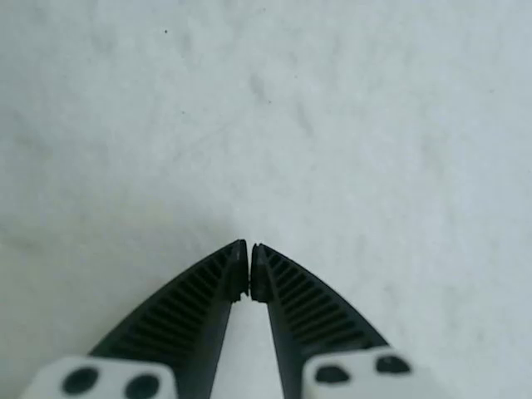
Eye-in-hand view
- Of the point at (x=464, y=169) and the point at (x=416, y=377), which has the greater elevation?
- the point at (x=416, y=377)
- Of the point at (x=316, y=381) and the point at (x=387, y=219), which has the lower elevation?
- the point at (x=387, y=219)
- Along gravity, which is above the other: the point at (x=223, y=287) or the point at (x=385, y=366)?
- the point at (x=385, y=366)
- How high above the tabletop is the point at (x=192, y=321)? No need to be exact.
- approx. 4 centimetres
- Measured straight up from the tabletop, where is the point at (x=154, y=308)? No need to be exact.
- approx. 3 centimetres
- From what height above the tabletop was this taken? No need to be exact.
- approx. 13 centimetres
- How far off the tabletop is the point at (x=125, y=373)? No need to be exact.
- approx. 5 centimetres
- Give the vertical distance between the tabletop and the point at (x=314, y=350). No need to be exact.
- approx. 5 centimetres
